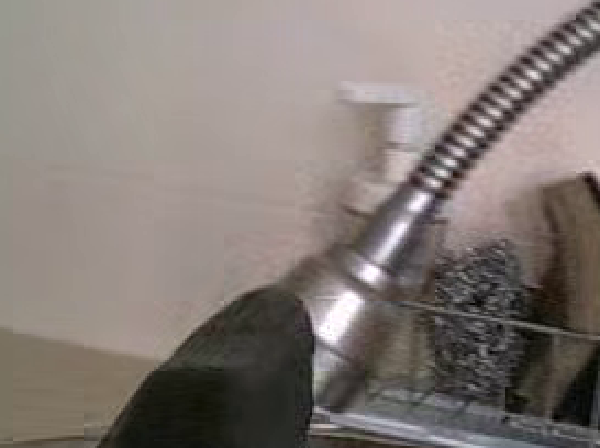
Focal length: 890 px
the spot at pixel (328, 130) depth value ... 20 inches
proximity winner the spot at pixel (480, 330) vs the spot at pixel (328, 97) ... the spot at pixel (480, 330)
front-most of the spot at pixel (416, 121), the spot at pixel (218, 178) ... the spot at pixel (416, 121)
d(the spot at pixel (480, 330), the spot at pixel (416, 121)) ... 4 inches
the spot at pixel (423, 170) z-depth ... 10 inches
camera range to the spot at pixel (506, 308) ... 16 inches
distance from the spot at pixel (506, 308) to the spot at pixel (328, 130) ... 6 inches
